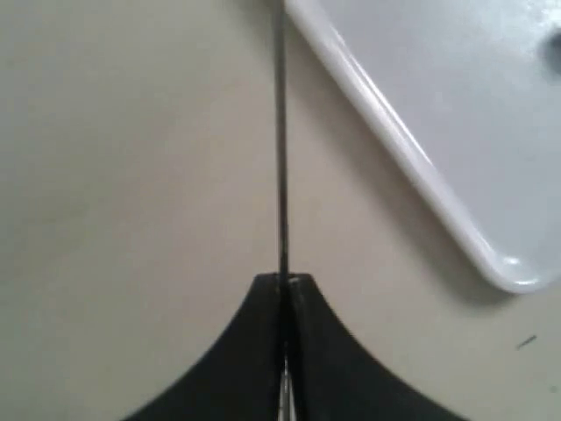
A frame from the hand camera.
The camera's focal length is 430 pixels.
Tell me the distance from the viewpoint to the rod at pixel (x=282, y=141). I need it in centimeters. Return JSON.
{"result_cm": 20.7}
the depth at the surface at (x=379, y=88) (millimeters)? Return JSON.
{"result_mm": 219}
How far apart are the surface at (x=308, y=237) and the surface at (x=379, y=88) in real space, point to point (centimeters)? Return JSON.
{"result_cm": 8.3}
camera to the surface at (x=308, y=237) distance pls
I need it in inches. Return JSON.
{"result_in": 8.1}
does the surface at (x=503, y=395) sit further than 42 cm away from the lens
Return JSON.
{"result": false}
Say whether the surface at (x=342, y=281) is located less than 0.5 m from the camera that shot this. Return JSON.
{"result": true}
